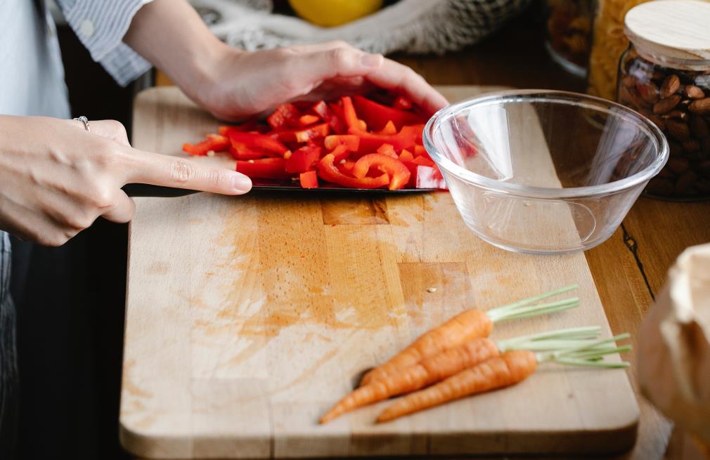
For this photo, is the glass bowl seen at (543, 166) or the wooden cutting board seen at (330, 320) closer to the camera?
wooden cutting board

How much distance separates the camera from the carrot seen at (451, 366) in millimetres?
658

Tell me the distance between the camera and the chopped red bell pepper seen at (346, 179). I need it in millimetres.
802

Compare the depth of point (519, 241) and point (482, 378); which is closer to the camera?
point (482, 378)

How far is point (396, 88) from me, looking through this camera in millimetres?
882

depth of point (323, 357)
I need it in millimetres.
676

